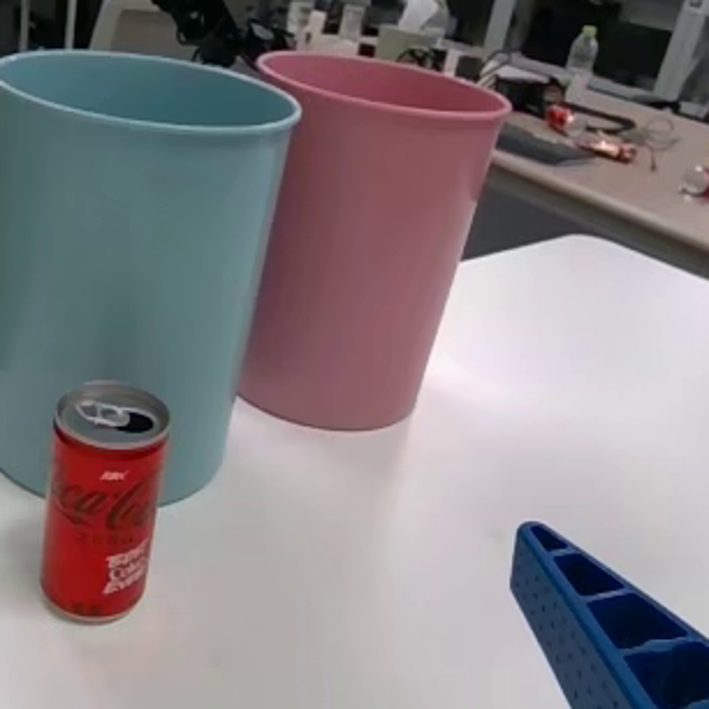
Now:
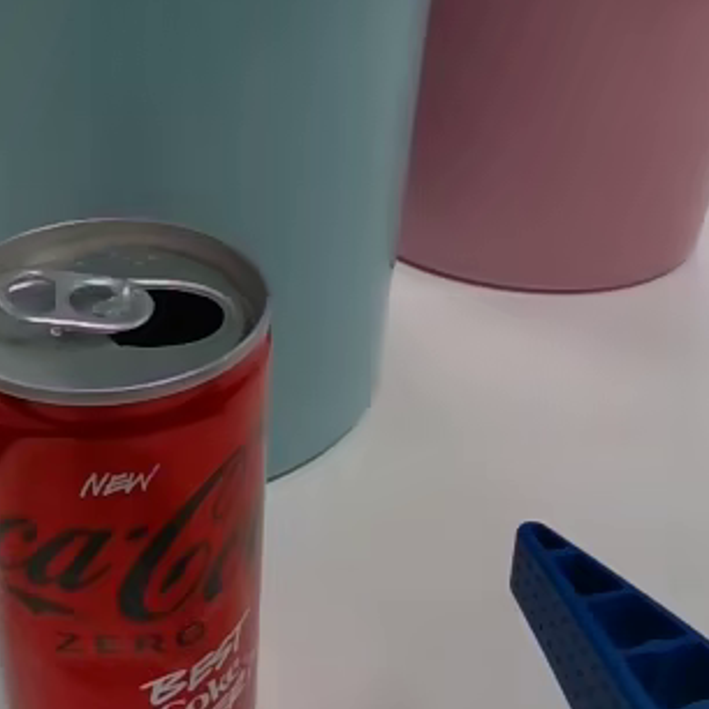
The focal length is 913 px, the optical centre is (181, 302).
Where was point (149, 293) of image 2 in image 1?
[127, 413]
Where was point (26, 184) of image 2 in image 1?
[72, 356]
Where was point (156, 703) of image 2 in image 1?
[110, 567]
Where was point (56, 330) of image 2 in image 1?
[96, 422]
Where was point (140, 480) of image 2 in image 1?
[121, 475]
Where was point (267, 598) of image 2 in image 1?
[153, 555]
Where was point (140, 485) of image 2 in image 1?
[120, 477]
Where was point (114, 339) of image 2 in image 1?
[115, 428]
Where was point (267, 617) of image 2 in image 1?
[152, 562]
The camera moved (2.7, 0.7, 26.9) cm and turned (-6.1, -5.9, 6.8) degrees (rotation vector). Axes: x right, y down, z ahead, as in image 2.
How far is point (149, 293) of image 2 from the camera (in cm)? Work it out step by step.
Match in image 1: (127, 413)
Lens distortion: small
Without the rotation = (127, 413) rotated by (6.1, 5.9, -6.8) degrees = (229, 315)
Disparity in x = 229 − 149 = 80 px
Pixels from centre = 229 − 181 = 48 px
Depth = (focal length × move right − pixels from centre × move ahead) ÷ disparity = (913 × 2.7 − 48 × 26.9) ÷ 80 = (2465.1 − 1291.2) ÷ 80 = 1173.9 ÷ 80 = 14.7 cm
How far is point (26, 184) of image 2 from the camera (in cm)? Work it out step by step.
Match in image 1: (72, 356)
Lens distortion: small
Without the rotation = (72, 356) rotated by (6.1, 5.9, -6.8) degrees = (168, 266)
Disparity in x = 168 − 26 = 142 px
Pixels from centre = 168 − 181 = -13 px
Depth = (focal length × move right − pixels from centre × move ahead) ÷ disparity = (913 × 2.7 − (-13) × 26.9) ÷ 142 = (2465.1 − (-349.7)) ÷ 142 = 2814.8 ÷ 142 = 19.8 cm
